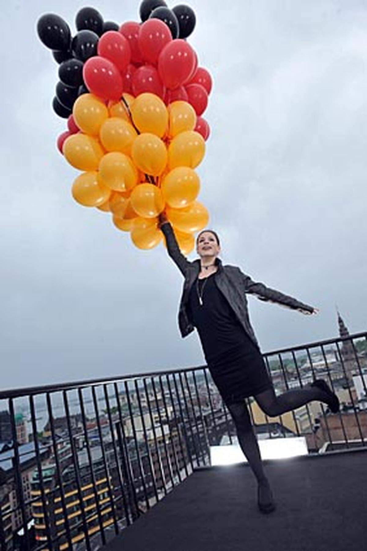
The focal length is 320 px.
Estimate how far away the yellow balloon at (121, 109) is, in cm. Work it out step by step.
Edges: (124, 93), (118, 118)
True span: about 16.1 cm
Apparent span = sqrt((124 - 118)^2 + (118 - 93)^2) = 26 px
Depth = focal length * true span / apparent span = 320 * 16.1 / 26 = 198.2 cm
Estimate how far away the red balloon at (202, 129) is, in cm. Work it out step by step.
Edges: (199, 116), (205, 141)
True span: about 19.2 cm
Apparent span = sqrt((205 - 199)^2 + (141 - 116)^2) = 26 px
Depth = focal length * true span / apparent span = 320 * 19.2 / 26 = 236.3 cm
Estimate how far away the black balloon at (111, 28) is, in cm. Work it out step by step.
Edges: (103, 27), (119, 27)
True span: about 12.3 cm
Apparent span = 119 - 103 = 16 px
Depth = focal length * true span / apparent span = 320 * 12.3 / 16 = 246.0 cm
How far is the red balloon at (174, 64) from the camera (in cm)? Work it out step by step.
Edges: (173, 40), (173, 89)
True span: about 30.4 cm
Apparent span = 89 - 40 = 49 px
Depth = focal length * true span / apparent span = 320 * 30.4 / 49 = 198.5 cm
